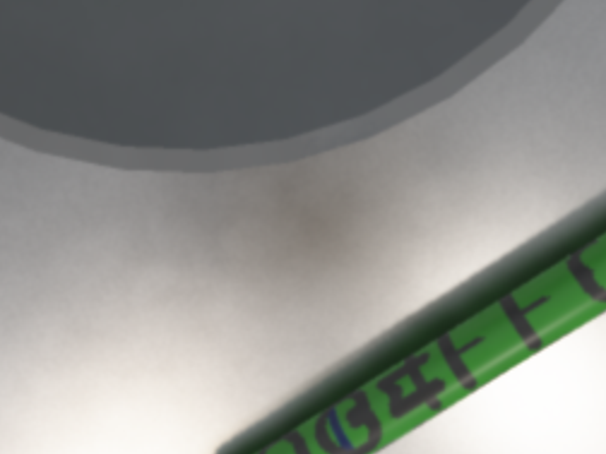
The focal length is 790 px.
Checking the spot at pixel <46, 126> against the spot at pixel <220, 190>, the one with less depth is the spot at pixel <46, 126>.
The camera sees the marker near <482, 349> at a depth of 0.133 m.
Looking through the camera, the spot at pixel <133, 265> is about 0.142 m away.
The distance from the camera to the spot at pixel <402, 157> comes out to 0.134 m.
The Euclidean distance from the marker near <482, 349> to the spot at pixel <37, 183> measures 0.081 m.
